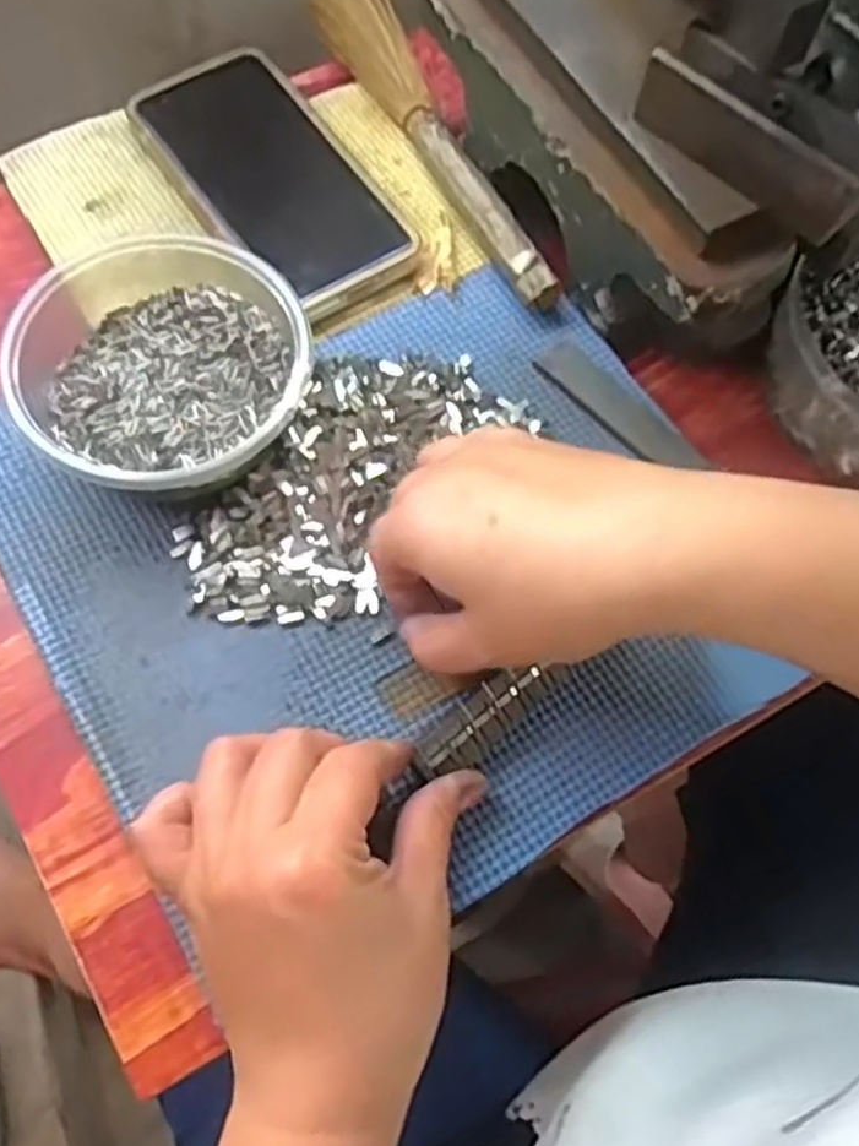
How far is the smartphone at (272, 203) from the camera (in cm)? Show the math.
Opposite edges: (183, 72), (368, 296)
True size across the view ≈ 13.5 cm
Apparent size = √((368 − 183)² + (296 − 72)²) = 291 px
Focal length ≈ 950 px
Depth = focal length × true size / apparent size = 950 × 13.5 / 291 = 44.1 cm
